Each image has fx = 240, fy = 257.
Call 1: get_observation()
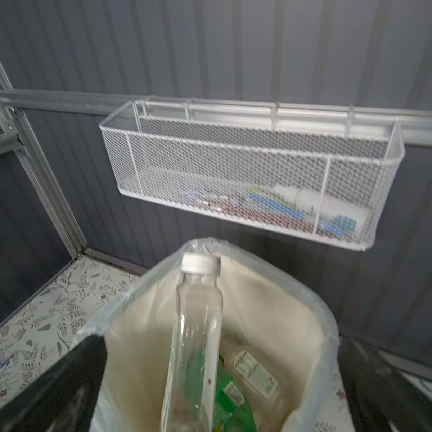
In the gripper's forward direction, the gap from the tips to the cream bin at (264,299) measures 201 millimetres.
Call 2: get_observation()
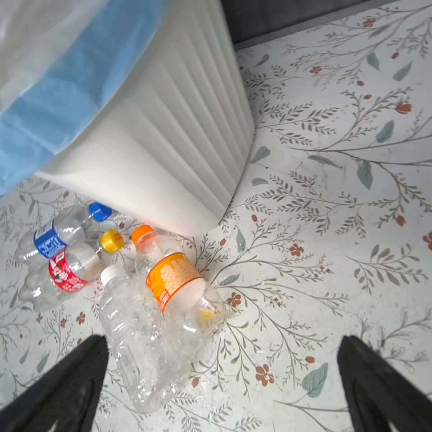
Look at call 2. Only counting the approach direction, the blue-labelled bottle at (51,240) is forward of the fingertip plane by 248 millimetres.
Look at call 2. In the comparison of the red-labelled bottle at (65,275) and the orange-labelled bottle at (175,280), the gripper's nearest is the orange-labelled bottle.
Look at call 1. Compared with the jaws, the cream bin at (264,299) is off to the right.
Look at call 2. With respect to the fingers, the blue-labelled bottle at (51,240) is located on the left.
